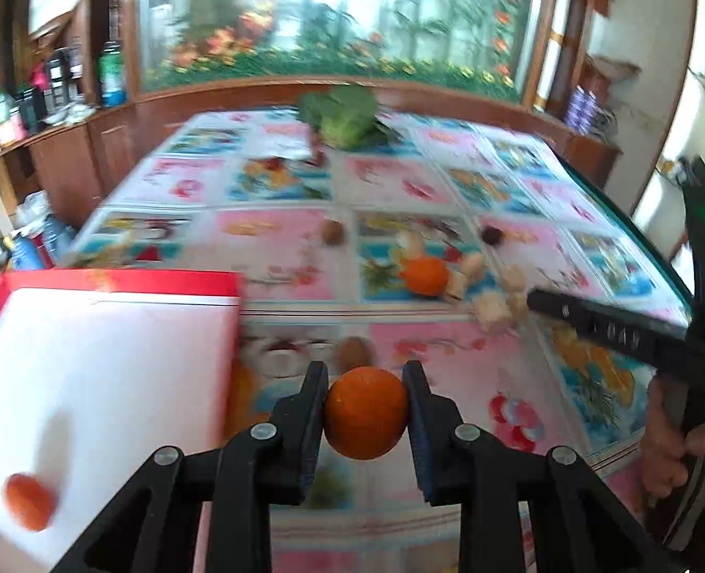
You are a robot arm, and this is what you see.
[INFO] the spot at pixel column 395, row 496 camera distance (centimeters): 14.2
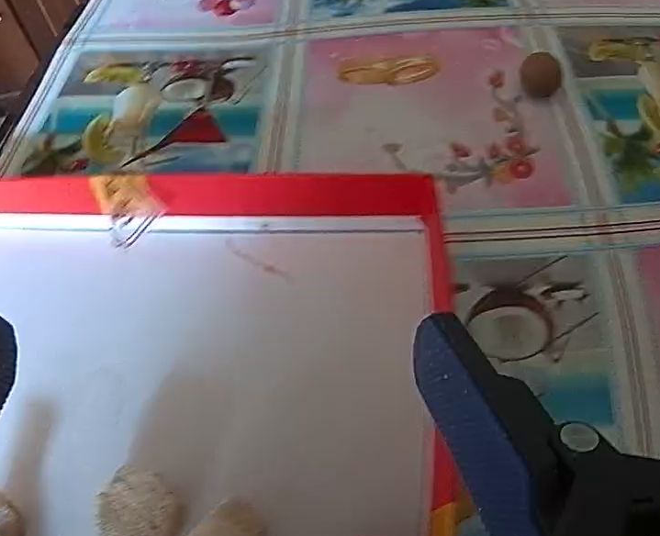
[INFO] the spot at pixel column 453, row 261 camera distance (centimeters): 21.6
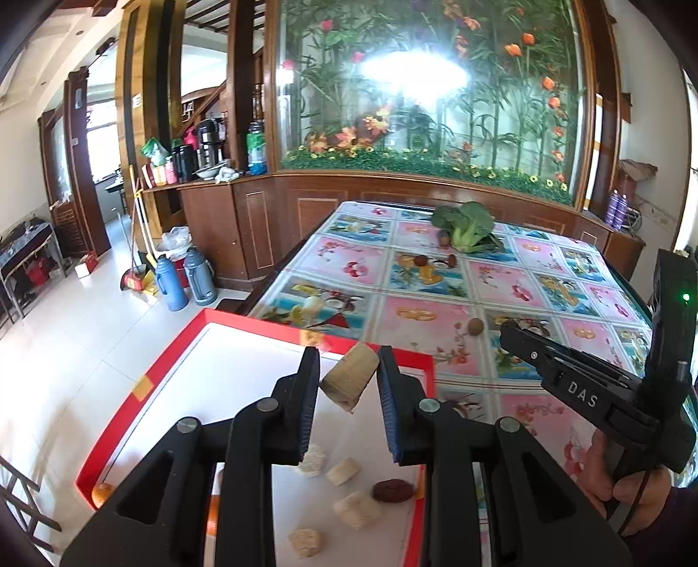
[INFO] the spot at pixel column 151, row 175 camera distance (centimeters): 133.4
